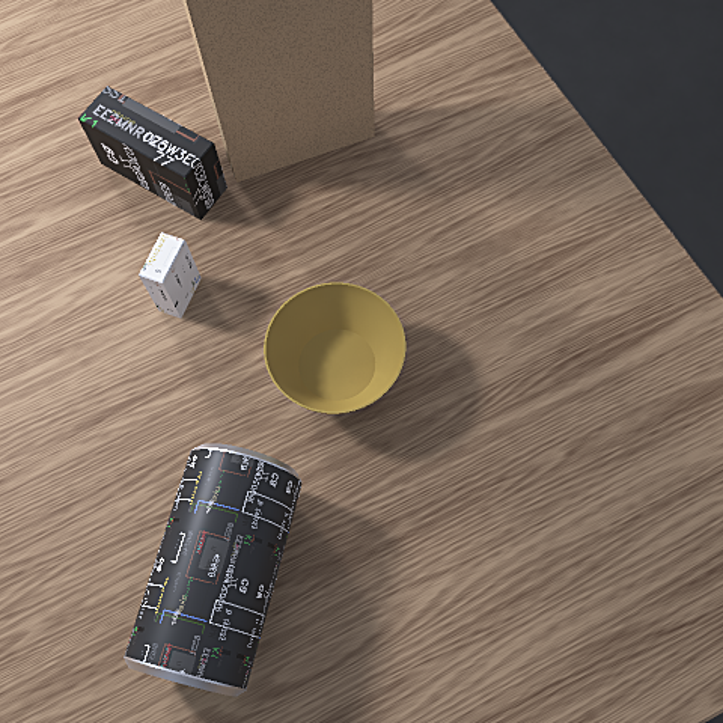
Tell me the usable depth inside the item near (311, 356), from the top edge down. roughly 0.03 metres
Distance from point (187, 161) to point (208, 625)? roughly 0.29 metres
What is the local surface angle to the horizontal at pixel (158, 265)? roughly 1 degree
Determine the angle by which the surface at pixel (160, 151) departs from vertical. roughly 89 degrees
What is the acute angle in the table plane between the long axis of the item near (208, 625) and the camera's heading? roughly 17 degrees
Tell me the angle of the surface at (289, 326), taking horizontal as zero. roughly 59 degrees
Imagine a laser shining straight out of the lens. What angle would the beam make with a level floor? roughly 68 degrees
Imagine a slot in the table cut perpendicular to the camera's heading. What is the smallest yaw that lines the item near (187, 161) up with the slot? roughly 33 degrees
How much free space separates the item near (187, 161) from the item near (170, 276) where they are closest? roughly 0.04 metres
